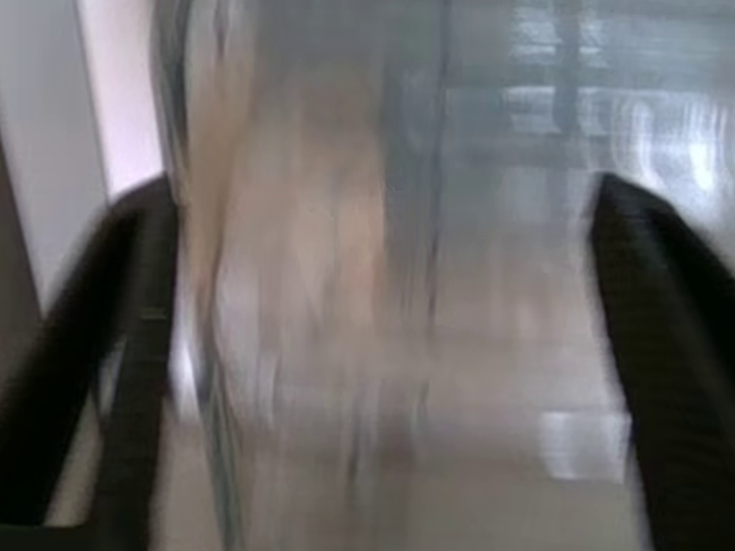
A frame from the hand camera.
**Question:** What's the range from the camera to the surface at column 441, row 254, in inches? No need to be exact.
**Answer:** 12

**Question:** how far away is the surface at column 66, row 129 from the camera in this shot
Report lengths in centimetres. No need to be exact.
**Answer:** 27

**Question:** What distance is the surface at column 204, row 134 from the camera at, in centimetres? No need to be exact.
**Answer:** 28

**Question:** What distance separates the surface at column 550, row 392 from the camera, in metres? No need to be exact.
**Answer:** 0.32

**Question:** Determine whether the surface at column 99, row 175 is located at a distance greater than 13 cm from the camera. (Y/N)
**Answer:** Y

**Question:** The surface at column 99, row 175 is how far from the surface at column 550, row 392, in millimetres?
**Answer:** 148

